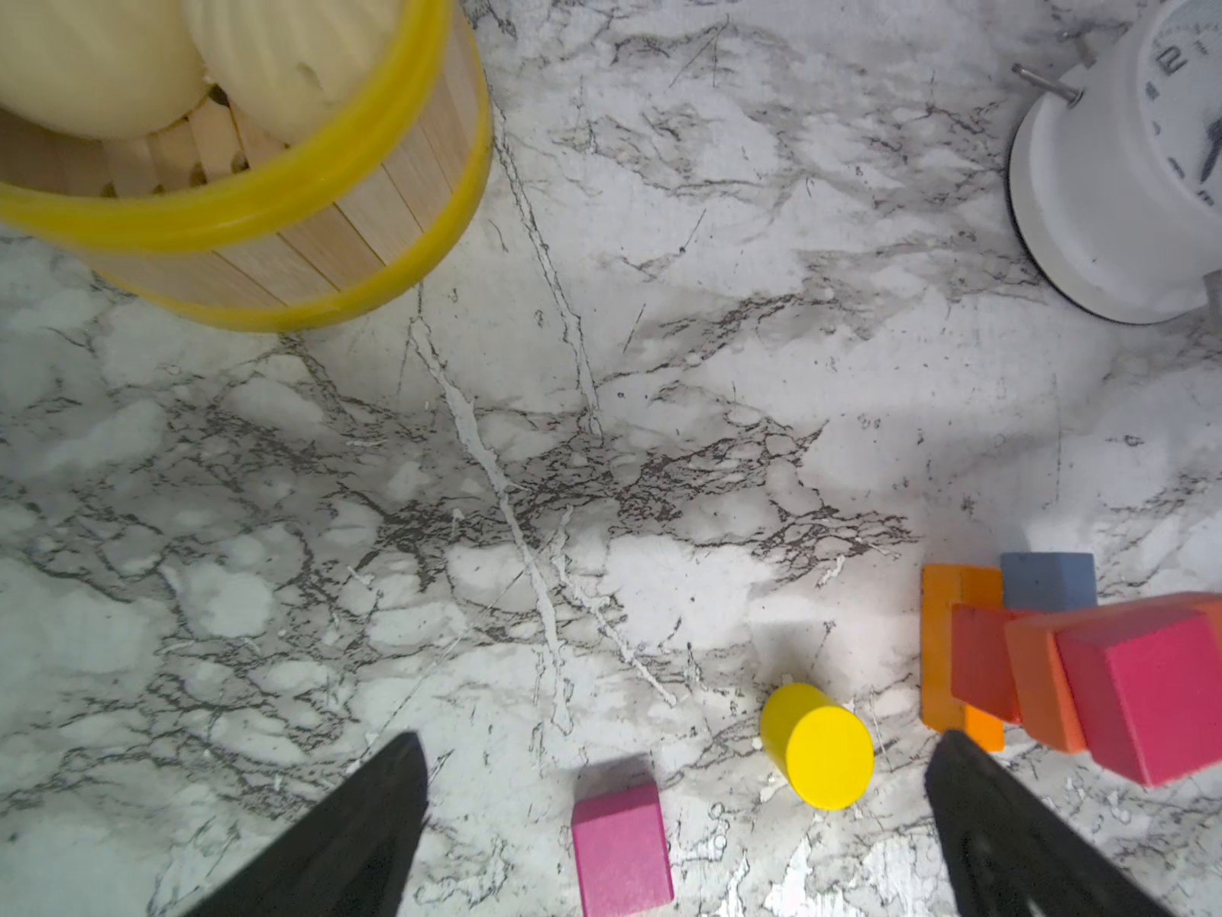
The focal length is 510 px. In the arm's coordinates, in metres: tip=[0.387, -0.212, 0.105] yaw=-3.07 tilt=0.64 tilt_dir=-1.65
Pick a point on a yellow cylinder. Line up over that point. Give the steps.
Yellow cylinder: pixel (819, 746)
Where the gripper would land: (637, 663)
Offset right in the image ≈ 0.058 m
Offset up in the image ≈ -0.020 m
Image right, in the arm's axes = (cos(yaw), sin(yaw)) = (cos(-3.07), sin(-3.07)) = (-0.997, -0.072)
Image up, in the arm's axes = (-sin(yaw), cos(yaw)) = (0.072, -0.997)
Move = offset right · image right + offset up · image up = 0.058 · (-0.997, -0.072) + (-0.020) · (0.072, -0.997) = (-0.059, 0.016) m
Target = tip + move = (0.387, -0.212) + (-0.059, 0.016) = (0.328, -0.196) m
Length of the move = √((-0.059)² + 0.016²) = 0.061 m
Lined up before the move (within 0.02 m)? 0.061 ≥ 0.02, so no
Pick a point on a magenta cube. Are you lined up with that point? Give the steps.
Magenta cube: pixel (623, 845)
Where the gripper would land: (637, 663)
Offset right in the image ≈ -0.005 m
Offset up in the image ≈ -0.052 m
Image right, in the arm's axes = (cos(yaw), sin(yaw)) = (cos(-3.07), sin(-3.07)) = (-0.997, -0.072)
Image up, in the arm's axes = (-sin(yaw), cos(yaw)) = (0.072, -0.997)
Move = offset right · image right + offset up · image up = -0.005 · (-0.997, -0.072) + (-0.052) · (0.072, -0.997) = (0.001, 0.052) m
Target = tip + move = (0.387, -0.212) + (0.001, 0.052) = (0.388, -0.160) m
Length of the move = √(0.001² + 0.052²) = 0.052 m
Lined up (within 0.02 m)? 0.052 ≥ 0.02, so no
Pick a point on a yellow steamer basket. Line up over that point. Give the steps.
Yellow steamer basket: pixel (237, 215)
Where the gripper would land: (637, 663)
Offset right in the image ≈ -0.114 m
Offset up in the image ≈ 0.121 m
Image right, in the arm's axes = (cos(yaw), sin(yaw)) = (cos(-3.07), sin(-3.07)) = (-0.997, -0.072)
Image up, in the arm's axes = (-sin(yaw), cos(yaw)) = (0.072, -0.997)
Move = offset right · image right + offset up · image up = -0.114 · (-0.997, -0.072) + 0.121 · (0.072, -0.997) = (0.122, -0.112) m
Target = tip + move = (0.387, -0.212) + (0.122, -0.112) = (0.509, -0.324) m
Length of the move = √(0.122² + (-0.112)²) = 0.166 m
Lined up before the move (within 0.02 m)? 0.166 ≥ 0.02, so no
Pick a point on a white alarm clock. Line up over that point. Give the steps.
White alarm clock: pixel (1190, 159)
Where the gripper would land: (637, 663)
Offset right in the image ≈ 0.208 m
Offset up in the image ≈ 0.178 m
Image right, in the arm's axes = (cos(yaw), sin(yaw)) = (cos(-3.07), sin(-3.07)) = (-0.997, -0.072)
Image up, in the arm's axes = (-sin(yaw), cos(yaw)) = (0.072, -0.997)
Move = offset right · image right + offset up · image up = 0.208 · (-0.997, -0.072) + 0.178 · (0.072, -0.997) = (-0.195, -0.192) m
Target = tip + move = (0.387, -0.212) + (-0.195, -0.192) = (0.192, -0.404) m
Length of the move = √((-0.195)² + (-0.192)²) = 0.274 m
Lined up before the move (within 0.02 m)? 0.274 ≥ 0.02, so no
